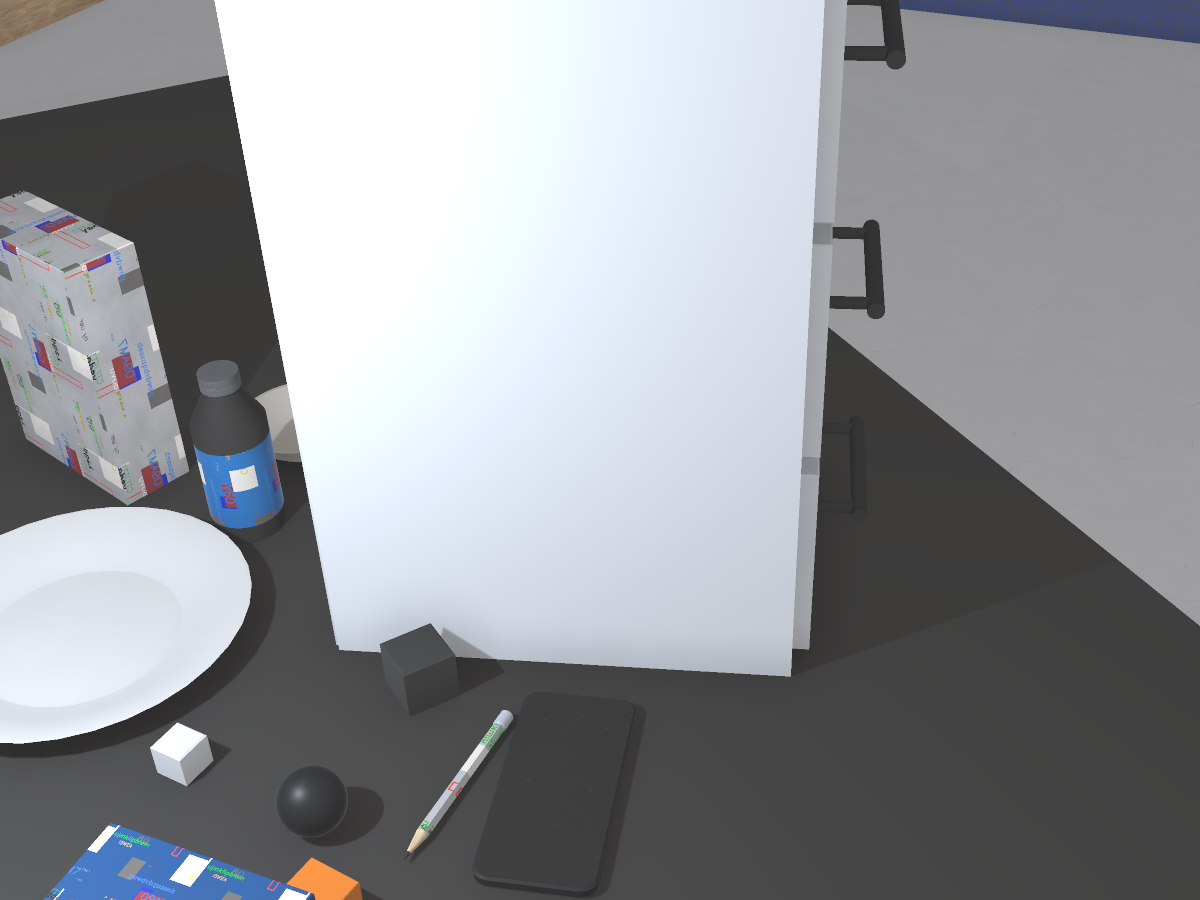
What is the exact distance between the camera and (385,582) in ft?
3.23

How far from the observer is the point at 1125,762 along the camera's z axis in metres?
0.91

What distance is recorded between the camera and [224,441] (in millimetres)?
1074

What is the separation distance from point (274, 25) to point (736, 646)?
0.48 metres

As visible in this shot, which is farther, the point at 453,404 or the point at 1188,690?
the point at 1188,690

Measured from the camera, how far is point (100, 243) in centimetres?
108.9

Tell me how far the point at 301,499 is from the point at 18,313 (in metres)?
0.26

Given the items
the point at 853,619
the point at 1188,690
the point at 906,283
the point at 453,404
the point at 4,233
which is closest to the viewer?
the point at 453,404

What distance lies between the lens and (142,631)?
1.04m

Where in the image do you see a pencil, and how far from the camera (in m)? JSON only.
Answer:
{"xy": [460, 780], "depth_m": 0.911}

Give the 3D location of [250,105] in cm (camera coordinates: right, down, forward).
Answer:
(-18.9, -18.6, 79.7)

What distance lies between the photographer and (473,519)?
943 mm

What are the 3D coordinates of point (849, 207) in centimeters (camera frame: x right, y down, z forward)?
(49.3, -47.9, 291.4)

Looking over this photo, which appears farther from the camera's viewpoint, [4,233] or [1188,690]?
[4,233]

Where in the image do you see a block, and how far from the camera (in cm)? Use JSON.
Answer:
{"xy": [182, 754], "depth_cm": 91.6}

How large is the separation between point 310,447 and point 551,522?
0.521ft

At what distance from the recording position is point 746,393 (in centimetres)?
86.3

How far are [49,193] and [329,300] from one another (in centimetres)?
95.2

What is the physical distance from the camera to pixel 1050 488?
2139 millimetres
